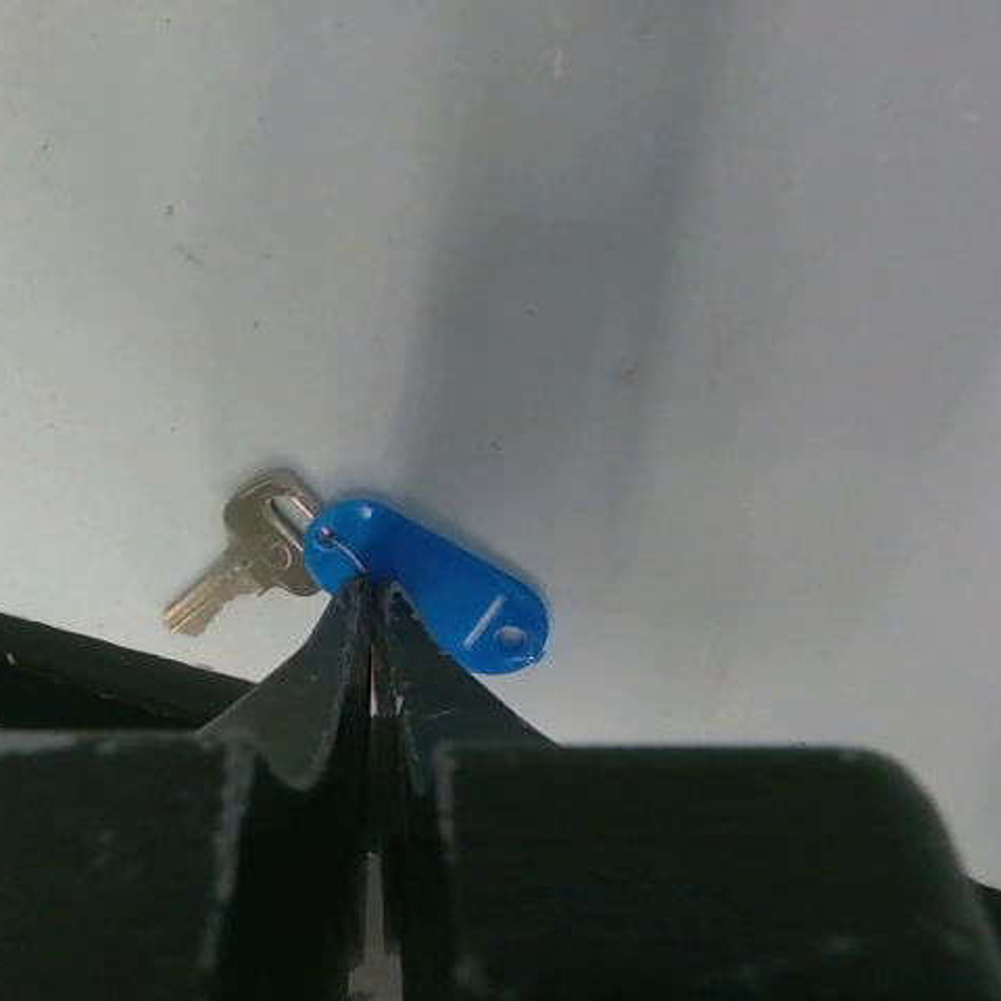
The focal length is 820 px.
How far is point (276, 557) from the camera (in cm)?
16.0
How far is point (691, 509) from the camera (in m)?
0.130
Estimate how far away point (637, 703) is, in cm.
15.1
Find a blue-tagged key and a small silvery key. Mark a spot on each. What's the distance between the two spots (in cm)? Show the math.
Blue-tagged key: at (484, 616), depth ≈ 14.6 cm
Small silvery key: at (261, 557), depth ≈ 16.1 cm
Offset across the image ≈ 4.3 cm
Depth offset = 16.1 − 14.6 = 1.5 cm
Distance = √(offset across the image² + depth offset²) = √(4.3² + 1.5²) = 4.6 cm
